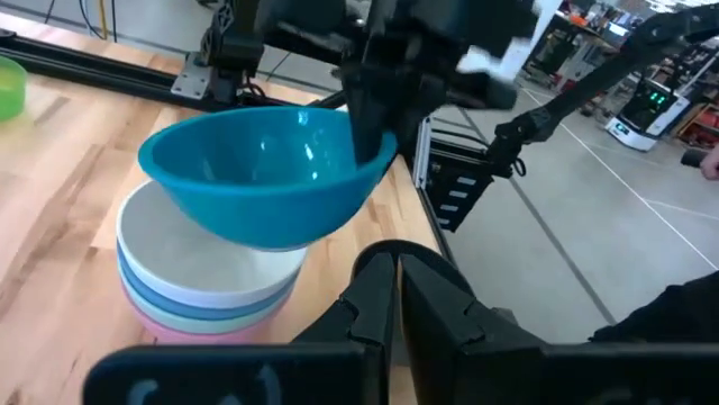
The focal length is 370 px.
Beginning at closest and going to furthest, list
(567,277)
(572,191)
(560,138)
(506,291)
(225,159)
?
(225,159) → (506,291) → (567,277) → (572,191) → (560,138)

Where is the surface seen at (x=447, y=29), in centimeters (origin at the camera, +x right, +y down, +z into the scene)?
(4.4, -9.0, 18.6)

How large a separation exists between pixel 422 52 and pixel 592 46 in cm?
527.9

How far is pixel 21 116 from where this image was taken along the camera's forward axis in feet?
1.572

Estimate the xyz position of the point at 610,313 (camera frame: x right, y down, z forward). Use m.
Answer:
(1.339, 0.579, 1.946)

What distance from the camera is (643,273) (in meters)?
2.368

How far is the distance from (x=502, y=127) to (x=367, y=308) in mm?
812

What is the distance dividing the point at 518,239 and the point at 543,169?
4.017 feet

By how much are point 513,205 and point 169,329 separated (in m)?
2.490

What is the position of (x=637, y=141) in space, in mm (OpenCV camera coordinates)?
(3282, -773, 4298)

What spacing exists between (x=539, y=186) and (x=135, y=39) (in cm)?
304.5

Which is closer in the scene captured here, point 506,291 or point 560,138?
point 506,291

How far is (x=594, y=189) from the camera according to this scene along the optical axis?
3153 millimetres

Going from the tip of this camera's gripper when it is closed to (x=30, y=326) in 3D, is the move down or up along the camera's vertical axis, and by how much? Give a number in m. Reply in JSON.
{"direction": "down", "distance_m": 0.084}

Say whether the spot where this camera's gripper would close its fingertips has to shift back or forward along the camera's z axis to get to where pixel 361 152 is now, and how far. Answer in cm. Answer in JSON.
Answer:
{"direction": "forward", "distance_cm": 13.9}

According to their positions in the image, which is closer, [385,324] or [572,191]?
[385,324]

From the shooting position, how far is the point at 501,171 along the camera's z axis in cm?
83.3

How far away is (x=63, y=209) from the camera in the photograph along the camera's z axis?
15.72 inches

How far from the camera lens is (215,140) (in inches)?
10.17

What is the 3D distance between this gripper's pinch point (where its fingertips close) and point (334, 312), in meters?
0.043

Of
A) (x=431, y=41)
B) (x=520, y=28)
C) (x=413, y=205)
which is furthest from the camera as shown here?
(x=413, y=205)

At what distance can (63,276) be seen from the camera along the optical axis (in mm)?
346

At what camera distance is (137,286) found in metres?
0.255

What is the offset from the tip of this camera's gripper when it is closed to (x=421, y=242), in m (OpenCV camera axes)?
(0.083, 0.038, 0.464)

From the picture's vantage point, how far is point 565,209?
2.684m

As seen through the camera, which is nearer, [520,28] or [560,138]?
[520,28]

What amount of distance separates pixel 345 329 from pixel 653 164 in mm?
5542
